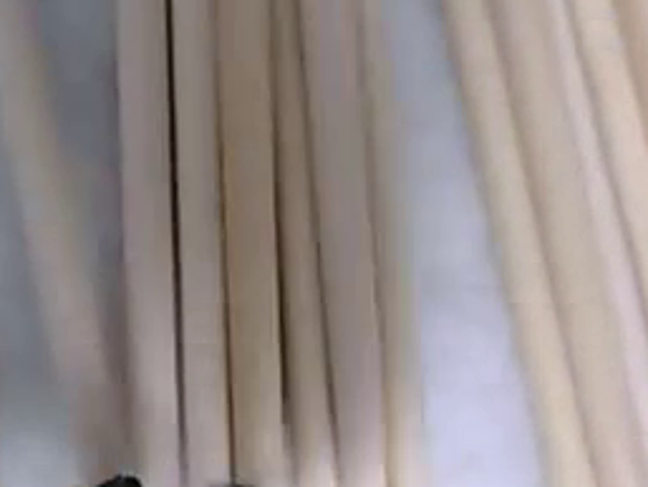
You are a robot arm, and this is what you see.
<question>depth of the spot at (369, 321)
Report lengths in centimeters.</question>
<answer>13.3 centimeters</answer>
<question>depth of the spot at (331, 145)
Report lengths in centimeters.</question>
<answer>13.0 centimeters</answer>
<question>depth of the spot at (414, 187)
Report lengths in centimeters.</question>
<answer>13.4 centimeters</answer>
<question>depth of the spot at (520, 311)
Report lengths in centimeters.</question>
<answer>13.6 centimeters</answer>
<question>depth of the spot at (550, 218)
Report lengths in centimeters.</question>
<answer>13.6 centimeters</answer>
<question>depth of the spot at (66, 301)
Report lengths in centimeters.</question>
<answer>12.8 centimeters</answer>
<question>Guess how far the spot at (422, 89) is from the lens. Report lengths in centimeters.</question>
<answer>13.3 centimeters</answer>
